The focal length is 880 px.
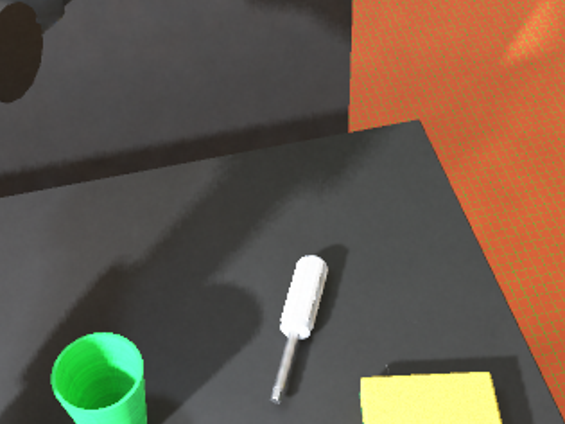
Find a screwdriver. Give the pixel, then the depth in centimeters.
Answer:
(300, 313), 74.1 centimeters

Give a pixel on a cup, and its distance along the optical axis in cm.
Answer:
[103,383], 69.3 cm

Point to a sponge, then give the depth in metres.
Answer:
[431, 421], 0.671 metres

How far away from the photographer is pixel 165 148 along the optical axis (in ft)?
4.179

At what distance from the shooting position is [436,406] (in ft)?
2.227

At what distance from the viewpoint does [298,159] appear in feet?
2.939

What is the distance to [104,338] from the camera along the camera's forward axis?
659mm

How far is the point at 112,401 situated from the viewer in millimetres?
711

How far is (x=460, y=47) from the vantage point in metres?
2.148

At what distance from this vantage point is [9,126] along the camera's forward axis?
117.9 cm

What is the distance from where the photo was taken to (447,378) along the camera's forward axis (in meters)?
0.695

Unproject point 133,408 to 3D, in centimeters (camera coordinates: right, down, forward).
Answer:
(-11.0, 14.5, 64.1)

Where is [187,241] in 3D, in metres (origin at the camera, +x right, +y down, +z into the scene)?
(-0.090, 0.028, 0.829)
